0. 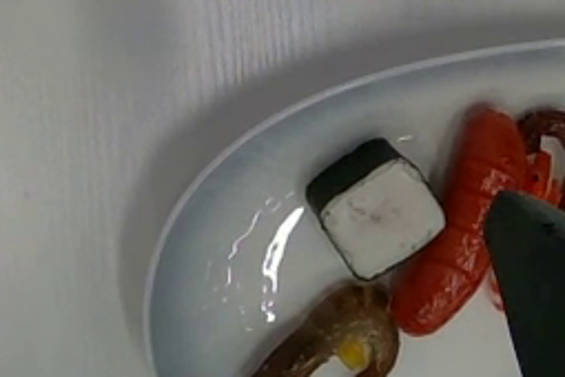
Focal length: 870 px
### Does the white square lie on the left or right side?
Right.

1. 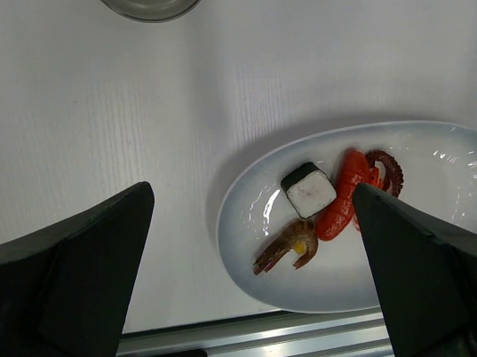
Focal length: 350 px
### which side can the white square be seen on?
Right.

